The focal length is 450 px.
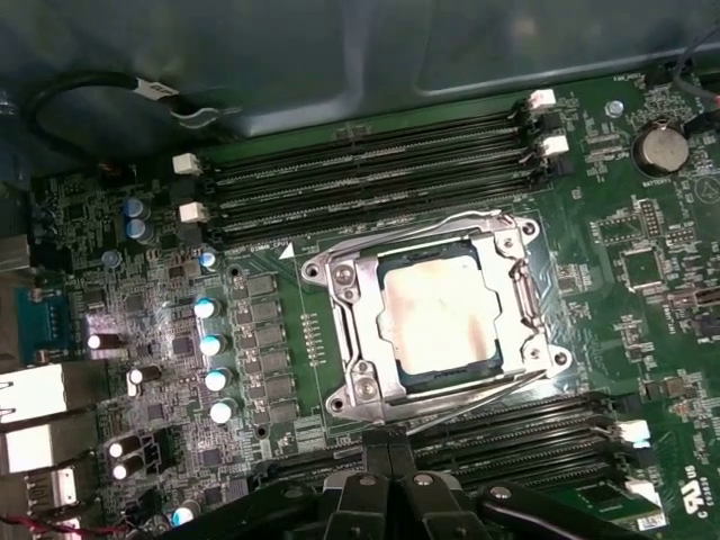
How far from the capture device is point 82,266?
0.610 ft

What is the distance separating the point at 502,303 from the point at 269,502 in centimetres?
11.9

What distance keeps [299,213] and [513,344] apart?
10.3 centimetres

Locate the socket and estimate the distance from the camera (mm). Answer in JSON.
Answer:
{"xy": [358, 339], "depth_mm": 180}

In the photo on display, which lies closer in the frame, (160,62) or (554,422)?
(160,62)

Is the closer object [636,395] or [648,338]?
[636,395]

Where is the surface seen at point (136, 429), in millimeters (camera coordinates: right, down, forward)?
(-89, 62, 178)

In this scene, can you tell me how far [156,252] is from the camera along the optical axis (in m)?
0.187

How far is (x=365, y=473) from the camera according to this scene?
0.118m

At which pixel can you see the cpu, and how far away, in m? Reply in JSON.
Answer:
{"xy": [438, 309], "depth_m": 0.179}

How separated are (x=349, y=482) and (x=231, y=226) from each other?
0.385ft

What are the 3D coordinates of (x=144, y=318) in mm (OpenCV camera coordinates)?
(-88, 18, 184)

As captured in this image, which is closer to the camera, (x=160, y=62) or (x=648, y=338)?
(x=160, y=62)

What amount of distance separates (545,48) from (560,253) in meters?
0.083

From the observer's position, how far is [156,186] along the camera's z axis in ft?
0.626

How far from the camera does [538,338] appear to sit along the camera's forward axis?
0.593 feet

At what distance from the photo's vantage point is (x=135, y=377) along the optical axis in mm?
169

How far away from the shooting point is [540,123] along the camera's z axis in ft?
0.597

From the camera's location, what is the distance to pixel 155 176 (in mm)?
191
